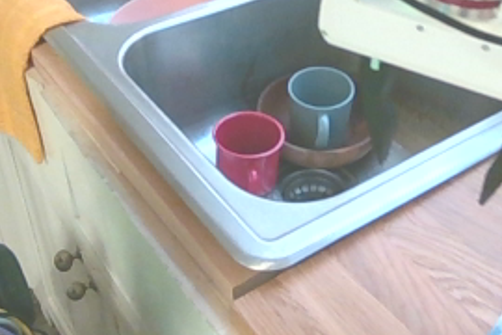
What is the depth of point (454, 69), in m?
0.478
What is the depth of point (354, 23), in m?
0.505
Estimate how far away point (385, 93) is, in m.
0.528
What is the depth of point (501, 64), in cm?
45.8
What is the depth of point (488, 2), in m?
0.436
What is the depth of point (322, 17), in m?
0.518
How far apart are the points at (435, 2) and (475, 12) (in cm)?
2.6
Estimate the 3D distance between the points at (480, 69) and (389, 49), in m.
0.064
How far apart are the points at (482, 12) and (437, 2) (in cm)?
2.9
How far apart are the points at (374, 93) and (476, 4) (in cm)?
12.0
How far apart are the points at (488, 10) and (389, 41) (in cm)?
7.8
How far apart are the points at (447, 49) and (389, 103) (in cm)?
7.2
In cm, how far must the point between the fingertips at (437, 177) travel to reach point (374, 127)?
6.2
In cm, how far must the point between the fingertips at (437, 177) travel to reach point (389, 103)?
7.3
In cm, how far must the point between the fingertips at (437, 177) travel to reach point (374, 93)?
8.4
